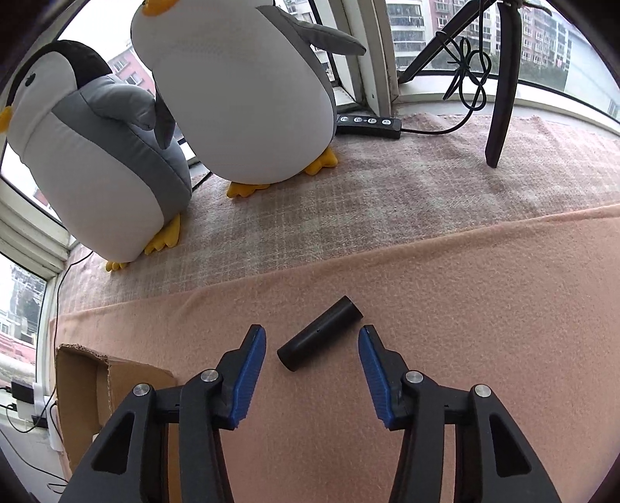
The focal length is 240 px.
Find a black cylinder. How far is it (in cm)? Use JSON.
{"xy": [320, 333], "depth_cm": 12.6}
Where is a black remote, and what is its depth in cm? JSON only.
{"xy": [368, 124], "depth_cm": 19.1}
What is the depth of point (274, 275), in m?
0.163
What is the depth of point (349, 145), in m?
0.199
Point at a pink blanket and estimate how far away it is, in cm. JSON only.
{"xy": [484, 310], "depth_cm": 11.5}
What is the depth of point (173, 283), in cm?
19.4
